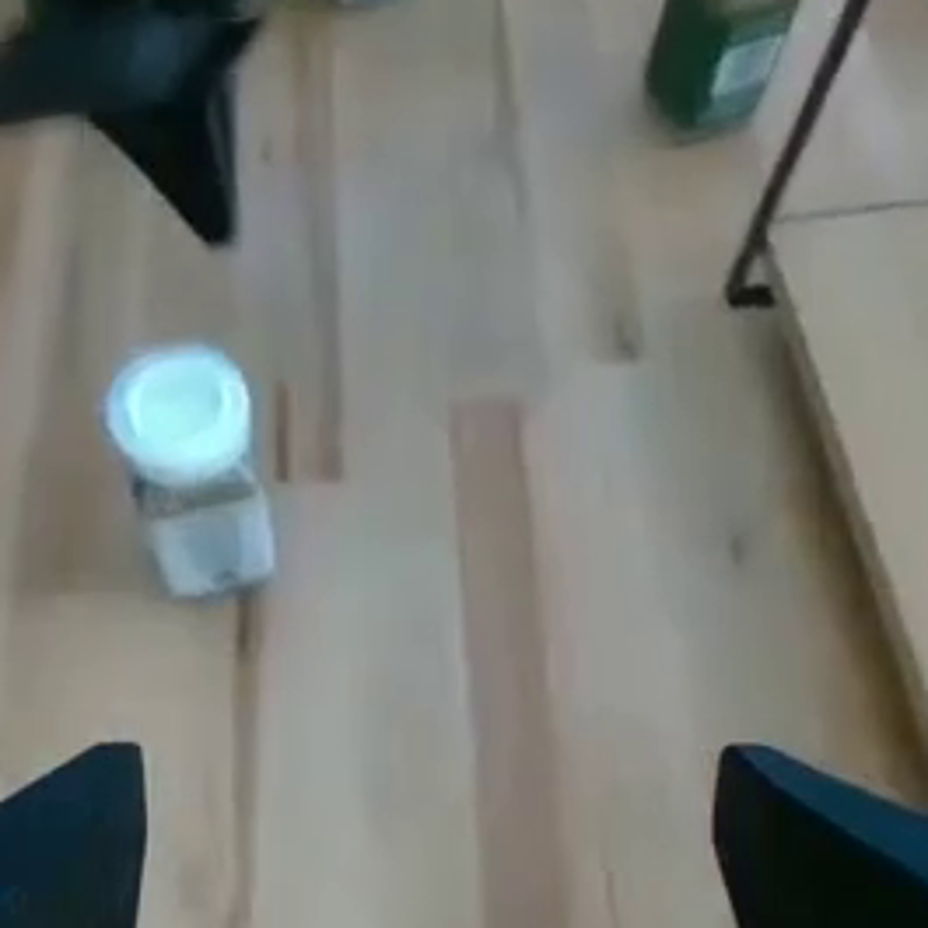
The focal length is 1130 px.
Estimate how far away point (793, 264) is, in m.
0.447
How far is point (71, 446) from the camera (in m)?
0.471
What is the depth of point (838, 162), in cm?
52.2
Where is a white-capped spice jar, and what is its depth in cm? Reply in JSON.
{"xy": [180, 400], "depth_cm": 35.2}
